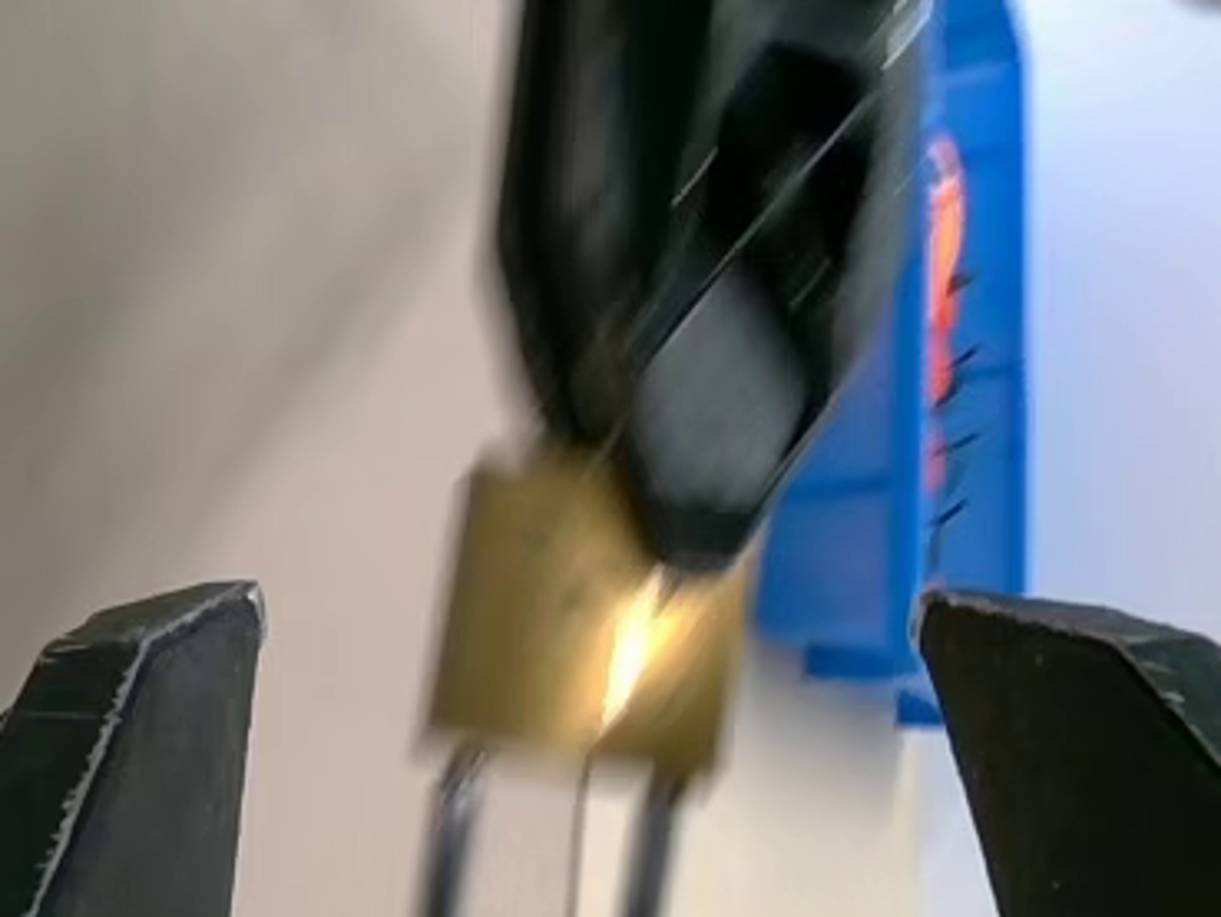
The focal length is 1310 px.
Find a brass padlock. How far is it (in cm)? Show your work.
Location: (584, 650)
Endpoints: (451, 742), (686, 784)
Apparent size = sqrt((686 - 451)**2 + (784 - 742)**2) = 239 px
True size ~ 2.0 cm
Distance from the camera = focal length * true size / apparent size = 1310 * 2.0 / 239 = 11.0 cm
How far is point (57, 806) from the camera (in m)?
0.07
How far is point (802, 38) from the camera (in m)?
0.09
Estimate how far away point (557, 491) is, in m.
0.10
